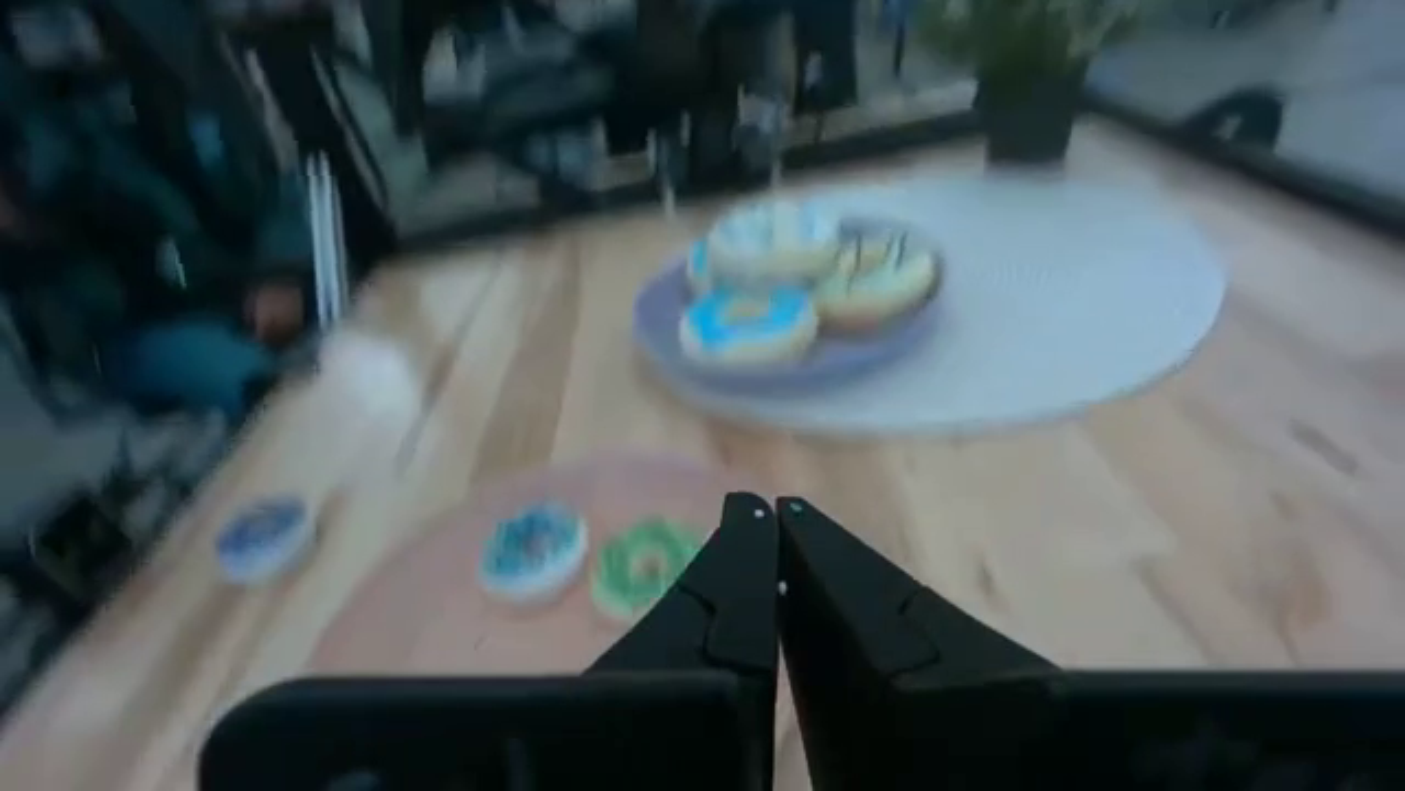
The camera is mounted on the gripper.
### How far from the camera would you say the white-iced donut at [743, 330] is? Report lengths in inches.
15.6

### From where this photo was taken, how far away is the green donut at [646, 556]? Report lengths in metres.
0.287

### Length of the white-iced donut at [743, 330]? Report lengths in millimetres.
78

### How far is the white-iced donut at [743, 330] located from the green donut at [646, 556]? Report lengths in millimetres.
156

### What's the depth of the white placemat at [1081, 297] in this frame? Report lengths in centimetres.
42.1

